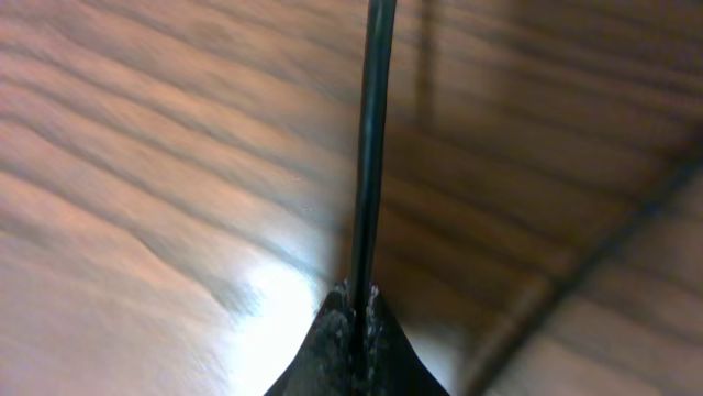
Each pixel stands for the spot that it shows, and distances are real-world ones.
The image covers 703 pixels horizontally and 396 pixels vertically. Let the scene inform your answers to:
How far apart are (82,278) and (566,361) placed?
14.7 cm

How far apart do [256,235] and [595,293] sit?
0.091 m

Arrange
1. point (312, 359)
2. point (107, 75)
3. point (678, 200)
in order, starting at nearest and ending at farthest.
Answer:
1. point (312, 359)
2. point (678, 200)
3. point (107, 75)

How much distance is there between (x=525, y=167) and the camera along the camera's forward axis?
0.289ft

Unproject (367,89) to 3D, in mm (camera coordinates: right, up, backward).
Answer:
(5, 28, -92)

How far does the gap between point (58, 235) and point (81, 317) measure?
2.8cm

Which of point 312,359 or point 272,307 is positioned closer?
point 312,359

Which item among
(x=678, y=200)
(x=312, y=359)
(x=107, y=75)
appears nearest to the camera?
(x=312, y=359)

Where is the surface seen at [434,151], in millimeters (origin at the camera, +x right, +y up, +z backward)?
(22, 12, -92)

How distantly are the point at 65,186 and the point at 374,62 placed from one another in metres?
0.105

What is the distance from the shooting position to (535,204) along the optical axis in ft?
0.291

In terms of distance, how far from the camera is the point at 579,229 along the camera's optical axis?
88mm

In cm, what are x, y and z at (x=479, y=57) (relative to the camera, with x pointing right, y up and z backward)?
(3.2, 3.4, -8.7)

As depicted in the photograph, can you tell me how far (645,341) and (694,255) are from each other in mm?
24

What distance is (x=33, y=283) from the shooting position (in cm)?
12.1

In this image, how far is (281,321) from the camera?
10.5 centimetres

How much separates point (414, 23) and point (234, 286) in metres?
0.088

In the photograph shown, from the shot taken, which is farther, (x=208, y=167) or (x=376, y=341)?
(x=208, y=167)

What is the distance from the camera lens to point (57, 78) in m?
0.109

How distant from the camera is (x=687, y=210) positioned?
83 millimetres

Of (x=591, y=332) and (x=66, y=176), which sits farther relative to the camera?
(x=66, y=176)

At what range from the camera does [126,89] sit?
0.346ft

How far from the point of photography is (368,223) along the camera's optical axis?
9.6 centimetres
